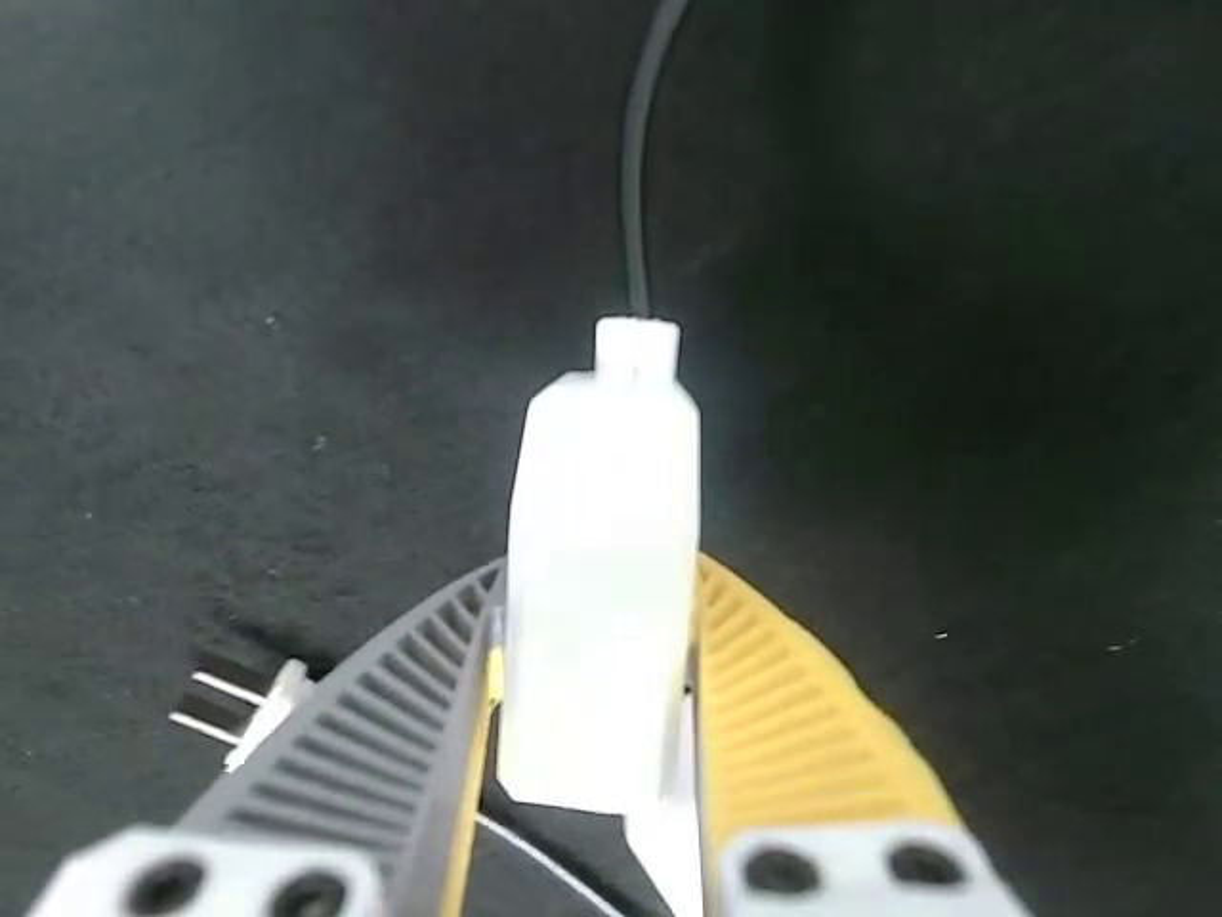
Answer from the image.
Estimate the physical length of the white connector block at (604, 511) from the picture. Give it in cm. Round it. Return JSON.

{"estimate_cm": 6}

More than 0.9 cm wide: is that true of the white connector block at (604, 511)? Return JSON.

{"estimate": true}

